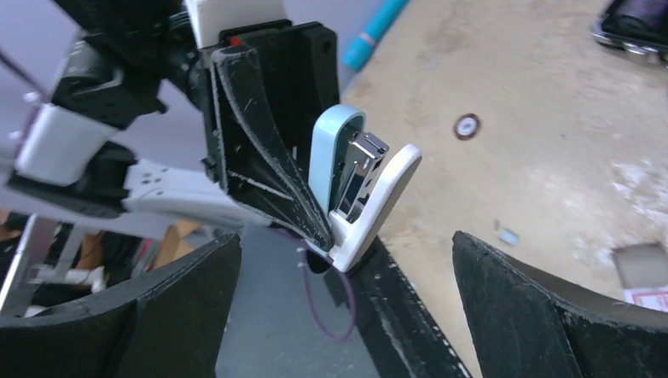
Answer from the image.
From the camera's viewpoint, the farther of the spot at pixel (584, 125) and the spot at pixel (215, 331) is the spot at pixel (584, 125).
From the camera's viewpoint, the farther of the spot at pixel (212, 123) and the spot at pixel (618, 184) is the spot at pixel (618, 184).
From the lens, the spot at pixel (59, 115) is about 32.7 cm away.
Along the camera's viewing axis, the spot at pixel (653, 42) is 33.7 cm out.
From the viewpoint of this photo, the spot at pixel (618, 286) is 33.2 cm away.
The distance of the spot at pixel (212, 123) from the spot at pixel (653, 42) is about 40.4 cm.
Measured point to point, the spot at pixel (584, 125) and the spot at pixel (618, 286) are 17.3 cm apart.
